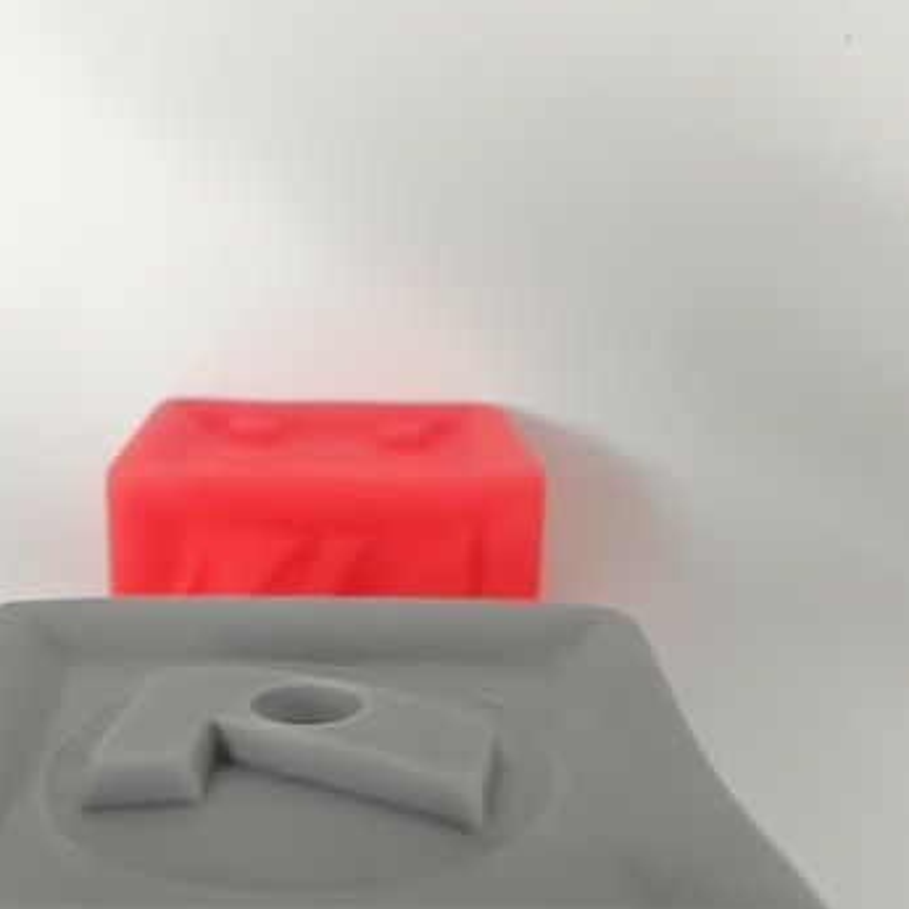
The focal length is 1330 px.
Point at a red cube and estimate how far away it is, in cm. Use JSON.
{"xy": [235, 496], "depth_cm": 16.4}
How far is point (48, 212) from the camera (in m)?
0.204
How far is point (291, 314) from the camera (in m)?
0.207
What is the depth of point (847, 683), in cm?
22.3
